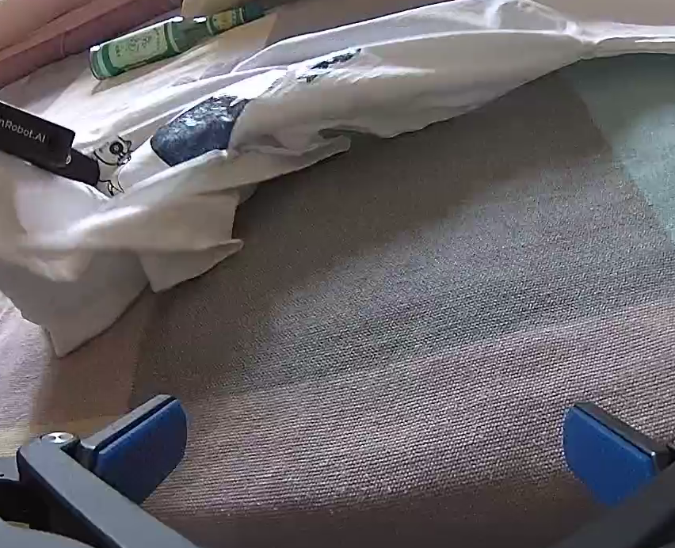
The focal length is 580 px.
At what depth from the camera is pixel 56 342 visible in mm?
283

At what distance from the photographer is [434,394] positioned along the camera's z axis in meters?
0.204

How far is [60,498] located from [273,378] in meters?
0.164

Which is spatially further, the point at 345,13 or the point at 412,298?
the point at 345,13

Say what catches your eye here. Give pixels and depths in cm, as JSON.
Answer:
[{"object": "bed", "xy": [477, 294], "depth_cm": 23.2}]

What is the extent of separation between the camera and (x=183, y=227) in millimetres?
284

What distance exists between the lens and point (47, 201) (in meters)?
0.270

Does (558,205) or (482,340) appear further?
(558,205)

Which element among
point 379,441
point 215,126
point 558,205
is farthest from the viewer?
point 215,126

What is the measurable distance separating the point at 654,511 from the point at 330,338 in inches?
7.16

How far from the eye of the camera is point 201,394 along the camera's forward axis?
24.0cm

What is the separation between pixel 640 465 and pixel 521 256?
0.153 meters

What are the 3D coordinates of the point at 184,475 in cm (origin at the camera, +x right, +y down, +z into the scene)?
(-5.9, 7.7, 21.2)

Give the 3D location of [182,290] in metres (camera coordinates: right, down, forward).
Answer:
(-0.080, 0.008, 0.298)

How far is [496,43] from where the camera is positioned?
327mm

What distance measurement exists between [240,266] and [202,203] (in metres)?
0.038

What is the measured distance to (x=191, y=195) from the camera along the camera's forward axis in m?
0.291

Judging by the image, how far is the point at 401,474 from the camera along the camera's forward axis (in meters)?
0.186
